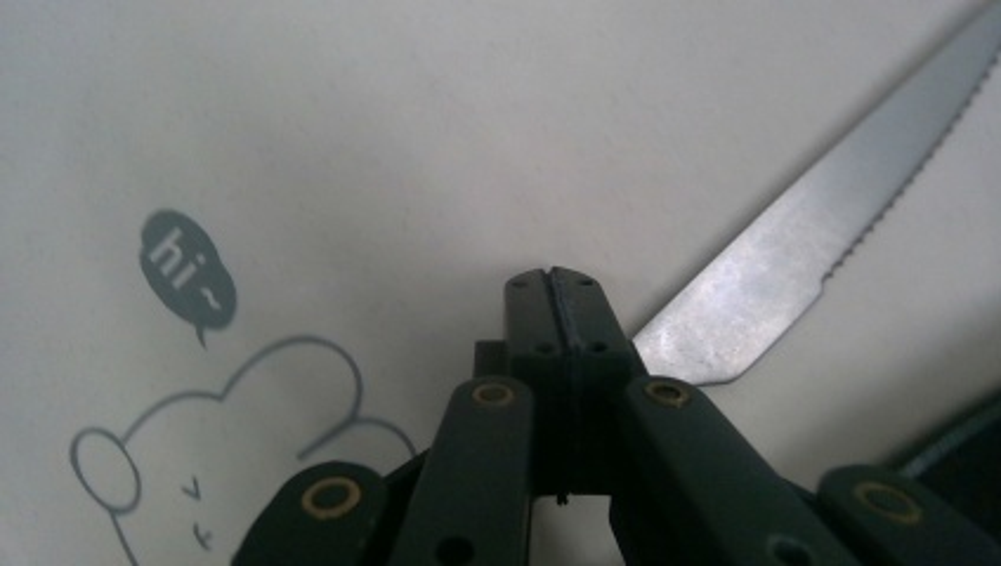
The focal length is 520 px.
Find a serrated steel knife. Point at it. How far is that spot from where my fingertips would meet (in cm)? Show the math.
Where the fingertips would meet: at (540, 312), depth ≈ 11.2 cm
Serrated steel knife: at (751, 291), depth ≈ 11.1 cm
Forward = object depth - fingertip depth = 11.1 - 11.2 = -0.1 cm
Right of the fingertips ≈ 4.6 cm
Down from the fingertips ≈ -0.5 cm
Distance = sqrt(forward^2 + right^2 + down^2) = sqrt((-0.1)^2 + 4.6^2 + (-0.5)^2) = 4.6 cm
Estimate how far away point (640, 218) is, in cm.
11.3
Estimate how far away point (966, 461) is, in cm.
8.9
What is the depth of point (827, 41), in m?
0.110
